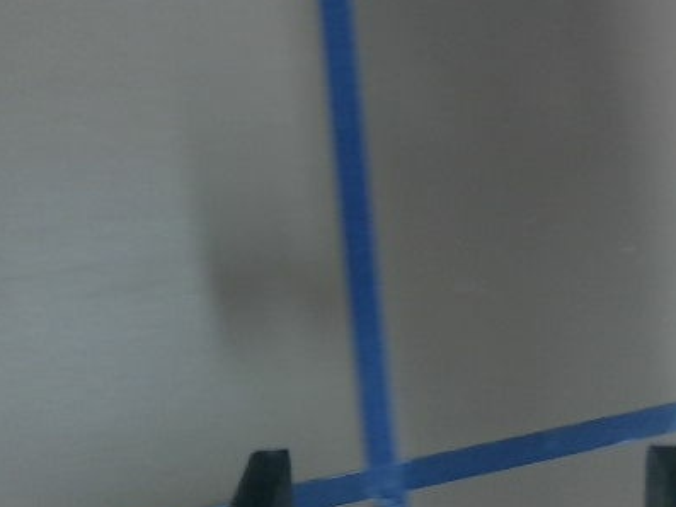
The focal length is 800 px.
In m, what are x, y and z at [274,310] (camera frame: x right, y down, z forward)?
(-0.018, 0.017, 0.241)

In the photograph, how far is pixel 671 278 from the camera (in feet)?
0.844

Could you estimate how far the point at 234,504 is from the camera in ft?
0.441

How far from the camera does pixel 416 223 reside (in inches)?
9.56

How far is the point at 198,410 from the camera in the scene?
0.797ft

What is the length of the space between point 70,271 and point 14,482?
62 millimetres

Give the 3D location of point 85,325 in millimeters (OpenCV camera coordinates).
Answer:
(-71, 20, 235)

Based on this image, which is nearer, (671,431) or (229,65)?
(229,65)

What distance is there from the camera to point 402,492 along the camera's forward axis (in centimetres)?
25.7

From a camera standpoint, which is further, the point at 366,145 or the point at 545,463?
the point at 545,463

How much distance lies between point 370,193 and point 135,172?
0.067 metres

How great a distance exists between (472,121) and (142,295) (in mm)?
110

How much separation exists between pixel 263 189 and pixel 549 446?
12.5cm

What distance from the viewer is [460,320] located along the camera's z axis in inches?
9.82

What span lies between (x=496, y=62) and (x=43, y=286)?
14.7 cm

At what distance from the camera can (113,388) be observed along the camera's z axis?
9.40 inches

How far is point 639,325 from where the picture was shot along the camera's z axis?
258 millimetres

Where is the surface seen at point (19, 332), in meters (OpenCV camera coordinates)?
(-0.088, 0.022, 0.233)

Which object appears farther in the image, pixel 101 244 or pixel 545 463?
pixel 545 463

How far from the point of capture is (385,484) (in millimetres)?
255

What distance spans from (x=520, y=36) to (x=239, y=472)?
15.7cm
